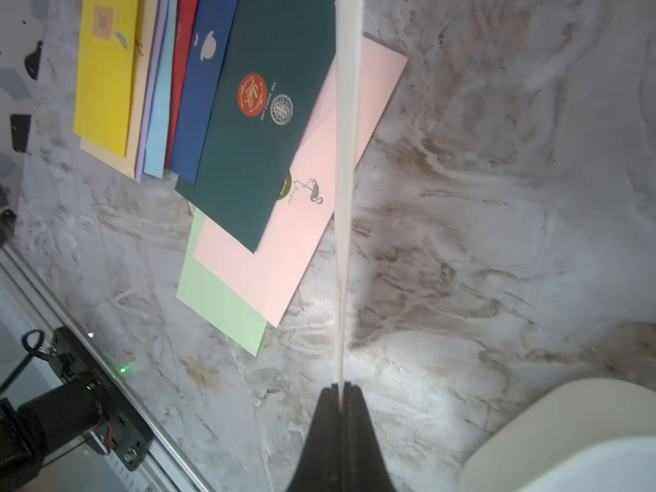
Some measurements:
(1) Pixel column 587, row 322 — depth? Tell me briefly.
Solution: Maybe 157 mm.
(2) How far do you reckon pixel column 606, row 308 is from pixel column 540, row 408? Tell me briefly.
Solution: Roughly 68 mm.
(3) From where this photo was taken, how far away is pixel column 370, row 103? Tell me briefly.
Solution: Approximately 191 mm.
(4) How far apart are pixel column 188, row 372 and pixel column 644, row 253 in real space, point to point? Tell me briefly.
Solution: roughly 387 mm
(5) How far does the camera sit from pixel column 644, row 253? Tell me briefly.
Solution: Roughly 142 mm from the viewpoint.
